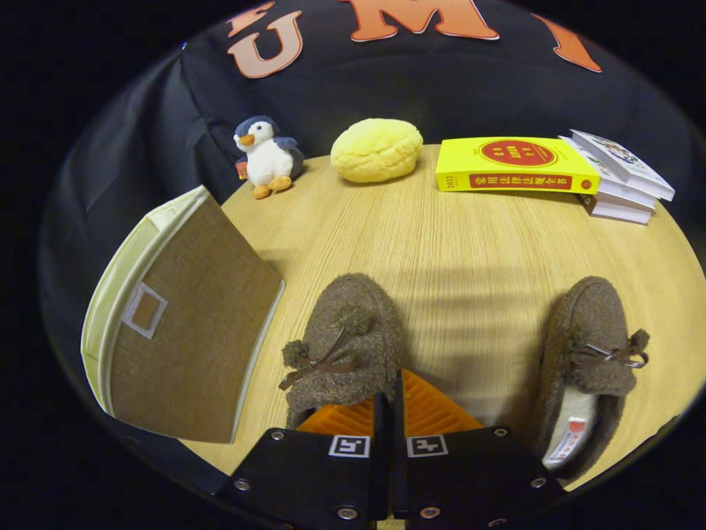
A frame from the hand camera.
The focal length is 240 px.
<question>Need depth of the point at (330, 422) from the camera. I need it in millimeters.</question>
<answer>It's about 82 mm away.</answer>
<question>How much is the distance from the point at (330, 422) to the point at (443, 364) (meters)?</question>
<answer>About 0.154 m, straight-line.</answer>
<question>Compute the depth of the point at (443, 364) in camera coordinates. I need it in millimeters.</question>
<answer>199 mm, roughly.</answer>
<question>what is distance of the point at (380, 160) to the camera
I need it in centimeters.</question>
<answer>I'd say 37.9 cm.</answer>
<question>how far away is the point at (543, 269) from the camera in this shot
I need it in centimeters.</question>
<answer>Looks like 21.8 cm.</answer>
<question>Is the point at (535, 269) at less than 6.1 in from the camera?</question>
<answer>no</answer>
